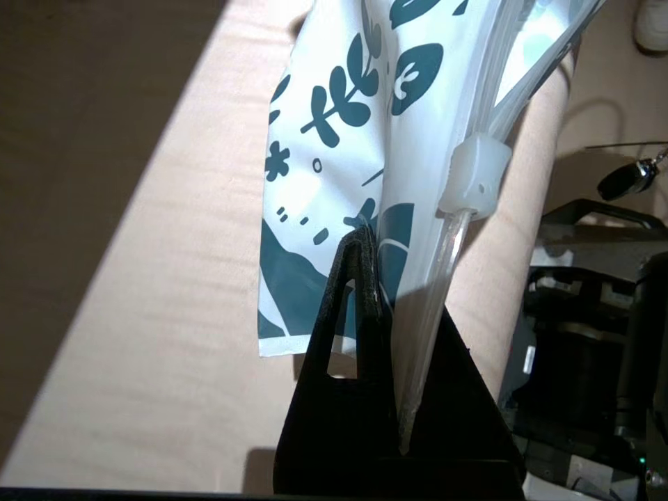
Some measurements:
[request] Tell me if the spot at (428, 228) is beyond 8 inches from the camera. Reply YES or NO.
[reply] NO
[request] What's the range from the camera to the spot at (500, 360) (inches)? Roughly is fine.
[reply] 8
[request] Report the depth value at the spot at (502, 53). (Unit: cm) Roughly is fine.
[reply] 8
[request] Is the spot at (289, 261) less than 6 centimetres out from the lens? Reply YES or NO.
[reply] NO
